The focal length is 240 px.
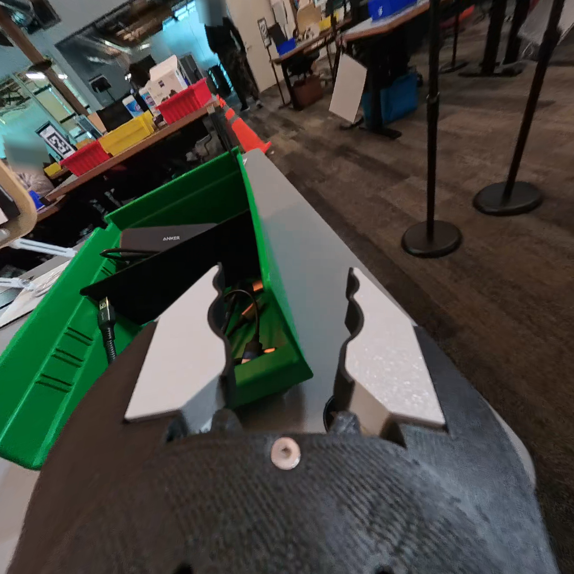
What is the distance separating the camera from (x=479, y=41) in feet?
8.895

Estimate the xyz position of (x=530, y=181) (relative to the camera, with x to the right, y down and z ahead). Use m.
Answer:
(1.175, -0.512, 1.164)

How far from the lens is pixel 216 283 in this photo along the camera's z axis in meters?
0.115

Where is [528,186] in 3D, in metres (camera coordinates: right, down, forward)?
(1.107, -0.460, 1.105)

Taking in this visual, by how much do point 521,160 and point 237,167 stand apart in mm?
1691

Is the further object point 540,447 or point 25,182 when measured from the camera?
point 25,182

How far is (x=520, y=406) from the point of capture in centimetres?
67.1

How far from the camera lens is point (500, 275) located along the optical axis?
0.924 m

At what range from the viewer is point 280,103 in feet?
14.975

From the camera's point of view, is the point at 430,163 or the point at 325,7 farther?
the point at 325,7

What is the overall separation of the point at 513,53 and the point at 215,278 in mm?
3298

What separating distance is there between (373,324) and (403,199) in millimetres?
1583

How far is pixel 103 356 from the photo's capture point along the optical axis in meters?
0.238

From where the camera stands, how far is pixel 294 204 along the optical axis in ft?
1.222

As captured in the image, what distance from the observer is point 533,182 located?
1153 mm

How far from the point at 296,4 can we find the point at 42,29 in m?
4.962

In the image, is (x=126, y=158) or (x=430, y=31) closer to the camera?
(x=430, y=31)

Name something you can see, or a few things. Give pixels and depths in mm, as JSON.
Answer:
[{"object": "long black hub", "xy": [161, 238], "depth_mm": 301}, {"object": "grey table", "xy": [298, 236], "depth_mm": 315}, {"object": "green bin", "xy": [49, 366], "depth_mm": 196}, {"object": "USB plug", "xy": [104, 310], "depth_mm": 249}]
